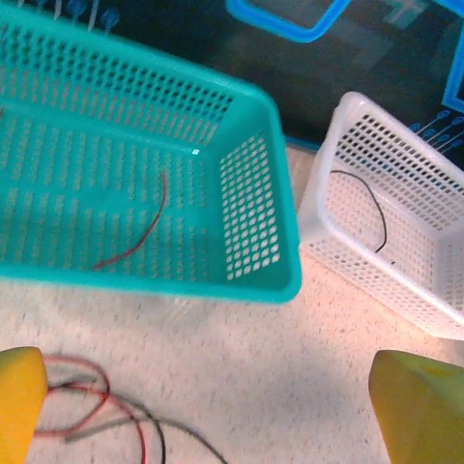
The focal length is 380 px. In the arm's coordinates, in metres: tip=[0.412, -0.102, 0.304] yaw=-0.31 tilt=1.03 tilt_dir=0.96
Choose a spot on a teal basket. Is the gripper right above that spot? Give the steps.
Teal basket: at (58, 190)
Going straight down, the gripper lands at: (60, 410)
Offset right in the picture ≈ -0.041 m
Offset up in the picture ≈ 0.210 m
Picture right, in the arm's axes = (cos(yaw), sin(yaw)) = (cos(-0.31), sin(-0.31)) = (0.952, -0.305)
Picture up, in the arm's axes = (-sin(yaw), cos(yaw)) = (0.305, 0.952)
Move = offset right · picture right + offset up · picture up = -0.041 · (0.952, -0.305) + 0.210 · (0.305, 0.952) = (0.025, 0.212) m
New position = tip + move = (0.412, -0.102) + (0.025, 0.212) = (0.437, 0.110) m
Length of the move = √(0.025² + 0.212²) = 0.213 m
Lined up (within 0.02 m)? 0.213 ≥ 0.02, so no
